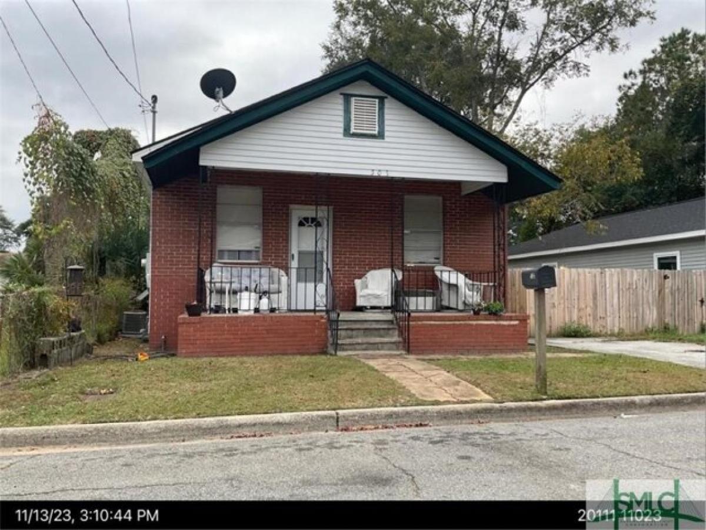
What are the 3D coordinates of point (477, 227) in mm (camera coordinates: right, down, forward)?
(2784, -836, 13078)

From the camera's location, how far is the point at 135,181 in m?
20.4

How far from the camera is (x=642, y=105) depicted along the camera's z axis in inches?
1473

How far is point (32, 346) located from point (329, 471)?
5803mm

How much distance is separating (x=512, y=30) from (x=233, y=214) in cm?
2005

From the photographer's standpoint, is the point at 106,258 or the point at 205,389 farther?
the point at 106,258

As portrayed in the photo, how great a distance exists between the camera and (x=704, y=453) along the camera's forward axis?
5219 millimetres

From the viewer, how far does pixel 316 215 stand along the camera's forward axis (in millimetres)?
11125

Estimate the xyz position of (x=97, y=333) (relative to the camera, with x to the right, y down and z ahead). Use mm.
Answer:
(-5188, 1382, 11891)

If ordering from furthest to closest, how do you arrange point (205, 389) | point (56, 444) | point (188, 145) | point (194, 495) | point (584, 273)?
point (584, 273) → point (188, 145) → point (205, 389) → point (56, 444) → point (194, 495)

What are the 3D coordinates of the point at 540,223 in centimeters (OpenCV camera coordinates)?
(1098, -243, 3425)

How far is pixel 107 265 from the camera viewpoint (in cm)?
1691

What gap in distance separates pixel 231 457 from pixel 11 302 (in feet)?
16.8

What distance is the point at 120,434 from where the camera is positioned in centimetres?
561

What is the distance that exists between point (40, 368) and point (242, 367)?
9.42ft

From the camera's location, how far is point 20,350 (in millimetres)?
8227

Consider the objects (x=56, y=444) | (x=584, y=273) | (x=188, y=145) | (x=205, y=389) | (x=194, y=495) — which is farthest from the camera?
(x=584, y=273)

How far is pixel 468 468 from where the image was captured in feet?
15.4

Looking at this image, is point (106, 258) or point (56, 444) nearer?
point (56, 444)

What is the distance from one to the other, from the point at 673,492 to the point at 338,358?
5.71 metres

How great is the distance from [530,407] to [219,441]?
137 inches

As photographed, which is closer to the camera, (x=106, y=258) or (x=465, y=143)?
(x=465, y=143)

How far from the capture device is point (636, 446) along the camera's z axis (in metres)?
5.39
